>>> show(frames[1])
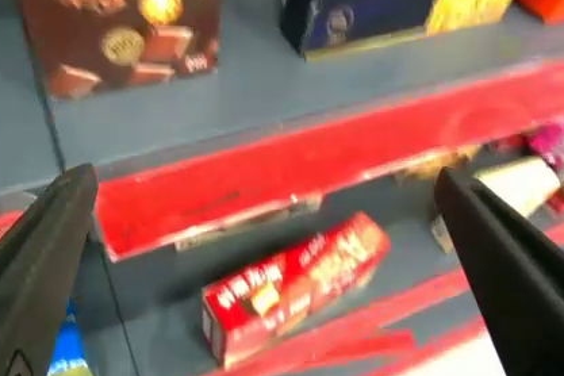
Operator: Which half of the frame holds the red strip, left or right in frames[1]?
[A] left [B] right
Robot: A
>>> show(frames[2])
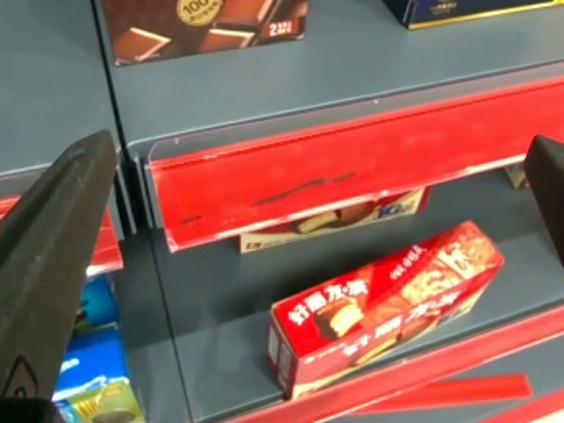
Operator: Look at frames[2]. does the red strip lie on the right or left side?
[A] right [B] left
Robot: A
